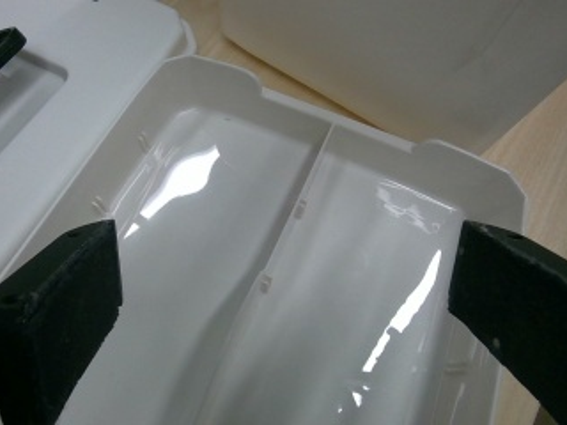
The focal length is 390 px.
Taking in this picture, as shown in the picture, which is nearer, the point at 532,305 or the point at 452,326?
the point at 532,305

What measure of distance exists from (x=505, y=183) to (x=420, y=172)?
0.112 feet

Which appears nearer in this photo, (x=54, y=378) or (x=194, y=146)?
(x=54, y=378)

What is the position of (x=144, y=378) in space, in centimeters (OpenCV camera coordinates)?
(-5.6, 6.6, 14.9)

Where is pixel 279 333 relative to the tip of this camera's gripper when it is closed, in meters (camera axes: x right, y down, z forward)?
(-0.002, 0.043, 0.047)

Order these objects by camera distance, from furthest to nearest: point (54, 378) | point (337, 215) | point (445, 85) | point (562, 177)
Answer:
point (562, 177), point (337, 215), point (445, 85), point (54, 378)

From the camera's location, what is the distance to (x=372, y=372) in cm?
15.9

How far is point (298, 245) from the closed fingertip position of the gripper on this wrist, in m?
0.07

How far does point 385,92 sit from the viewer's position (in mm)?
183

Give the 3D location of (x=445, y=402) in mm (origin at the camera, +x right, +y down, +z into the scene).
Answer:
(62, 73, 152)

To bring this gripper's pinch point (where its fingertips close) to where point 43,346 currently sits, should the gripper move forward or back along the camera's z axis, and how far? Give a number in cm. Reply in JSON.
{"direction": "back", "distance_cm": 5.3}

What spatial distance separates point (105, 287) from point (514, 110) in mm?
159

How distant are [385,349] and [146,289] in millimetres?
105

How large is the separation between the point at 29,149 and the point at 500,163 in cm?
22.8

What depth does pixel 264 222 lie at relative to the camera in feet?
0.59

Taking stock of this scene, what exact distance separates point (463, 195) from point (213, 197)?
0.383 feet

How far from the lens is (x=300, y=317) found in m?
0.17

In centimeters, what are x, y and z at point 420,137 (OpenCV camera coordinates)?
(6.6, -3.6, 19.2)

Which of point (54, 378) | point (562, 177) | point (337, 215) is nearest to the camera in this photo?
point (54, 378)

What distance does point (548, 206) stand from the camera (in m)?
0.20

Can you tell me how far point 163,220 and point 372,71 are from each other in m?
0.12

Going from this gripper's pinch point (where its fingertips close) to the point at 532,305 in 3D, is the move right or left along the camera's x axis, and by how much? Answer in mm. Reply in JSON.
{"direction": "right", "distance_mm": 48}

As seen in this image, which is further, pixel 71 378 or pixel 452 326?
pixel 452 326

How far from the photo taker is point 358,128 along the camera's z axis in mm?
180

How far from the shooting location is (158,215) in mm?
177

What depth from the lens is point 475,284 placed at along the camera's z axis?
9.3 cm

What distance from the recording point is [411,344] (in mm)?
165
